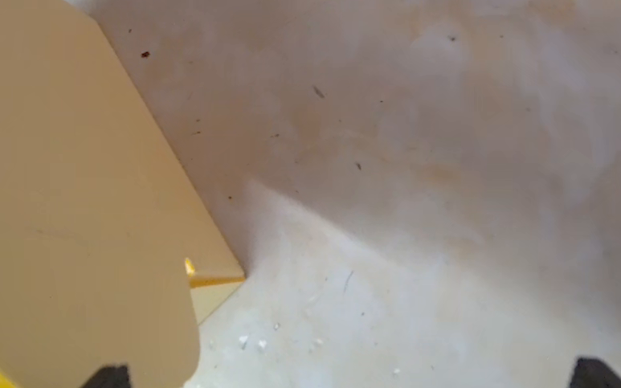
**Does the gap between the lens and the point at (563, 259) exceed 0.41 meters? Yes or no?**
no

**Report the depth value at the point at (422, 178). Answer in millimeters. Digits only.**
200

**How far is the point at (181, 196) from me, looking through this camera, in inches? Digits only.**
8.9

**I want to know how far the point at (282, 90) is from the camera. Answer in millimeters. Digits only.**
226

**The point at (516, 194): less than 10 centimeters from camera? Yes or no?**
no

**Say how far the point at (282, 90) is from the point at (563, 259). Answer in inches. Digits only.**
4.8

